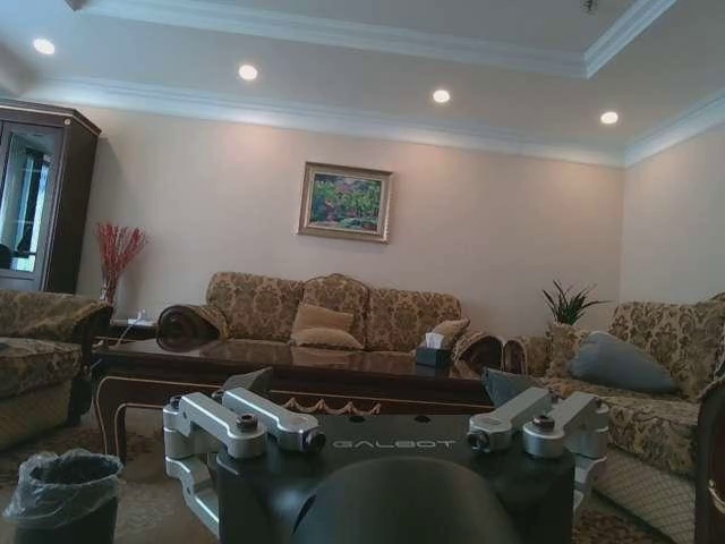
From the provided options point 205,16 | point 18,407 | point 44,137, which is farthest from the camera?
point 44,137

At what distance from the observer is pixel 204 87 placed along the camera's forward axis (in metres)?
3.782

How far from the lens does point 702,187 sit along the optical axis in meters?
3.278

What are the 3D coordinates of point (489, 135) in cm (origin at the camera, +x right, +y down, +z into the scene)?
(121.0, -128.1, 406.2)

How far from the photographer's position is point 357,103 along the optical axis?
3823 millimetres

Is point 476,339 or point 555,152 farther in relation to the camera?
point 555,152

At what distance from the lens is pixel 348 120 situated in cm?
395.8

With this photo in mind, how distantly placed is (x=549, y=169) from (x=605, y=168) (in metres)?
0.556

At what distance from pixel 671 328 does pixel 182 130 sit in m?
3.862

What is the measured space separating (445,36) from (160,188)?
2.581 meters

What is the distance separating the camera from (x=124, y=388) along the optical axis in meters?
1.628

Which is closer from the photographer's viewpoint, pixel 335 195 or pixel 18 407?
pixel 18 407

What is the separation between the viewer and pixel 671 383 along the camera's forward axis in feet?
7.086

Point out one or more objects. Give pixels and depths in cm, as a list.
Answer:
- bin [67, 493]: 103.3 cm

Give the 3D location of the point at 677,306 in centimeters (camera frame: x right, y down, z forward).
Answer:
(174.3, 17.3, 239.5)

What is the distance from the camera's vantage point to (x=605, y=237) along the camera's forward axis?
408.8 cm

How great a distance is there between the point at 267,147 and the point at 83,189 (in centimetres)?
154.8

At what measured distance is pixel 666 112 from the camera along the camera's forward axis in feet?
11.522
